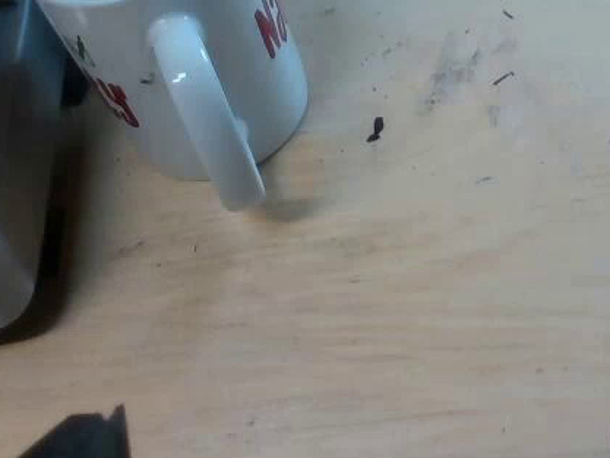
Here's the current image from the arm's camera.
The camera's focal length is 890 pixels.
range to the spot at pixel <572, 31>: 0.363 m.
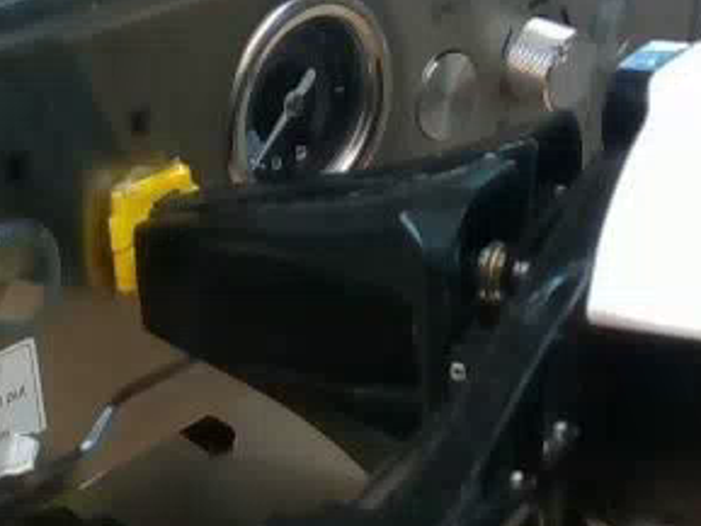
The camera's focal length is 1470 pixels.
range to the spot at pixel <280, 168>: 0.296 m.
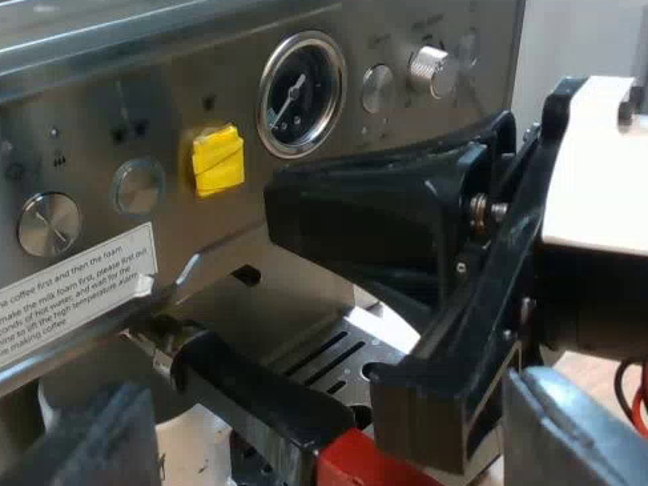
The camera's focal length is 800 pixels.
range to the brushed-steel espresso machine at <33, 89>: 0.210 m.
